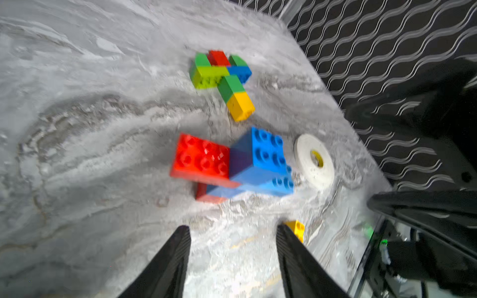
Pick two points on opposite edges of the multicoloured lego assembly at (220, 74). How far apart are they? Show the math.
Physical span ~ 12.3 cm
Edges: (196, 54), (251, 100)
Span in the image = sqrt((251 - 196)**2 + (100 - 54)**2) = 72 px
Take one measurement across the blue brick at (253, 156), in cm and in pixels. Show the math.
Physical span ~ 4.6 cm
Edges: (230, 156), (283, 156)
Span in the image = 283 - 230 = 53 px
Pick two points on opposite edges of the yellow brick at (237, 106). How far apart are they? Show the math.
Physical span ~ 4.4 cm
Edges: (229, 111), (250, 100)
Span in the image = sqrt((250 - 229)**2 + (111 - 100)**2) = 24 px
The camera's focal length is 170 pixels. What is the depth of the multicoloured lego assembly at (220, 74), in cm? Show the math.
Depth = focal length * physical span / span in the image = 170 * 12.3 / 72 = 29.0 cm
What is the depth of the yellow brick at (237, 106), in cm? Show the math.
Depth = focal length * physical span / span in the image = 170 * 4.4 / 24 = 31.2 cm
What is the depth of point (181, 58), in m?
0.317
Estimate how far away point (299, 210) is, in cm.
30.3
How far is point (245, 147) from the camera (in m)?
0.135
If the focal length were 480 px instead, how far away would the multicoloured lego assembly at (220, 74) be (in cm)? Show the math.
Depth = focal length * physical span / span in the image = 480 * 12.3 / 72 = 82.0 cm
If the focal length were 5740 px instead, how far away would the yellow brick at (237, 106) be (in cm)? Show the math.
Depth = focal length * physical span / span in the image = 5740 * 4.4 / 24 = 1052.3 cm
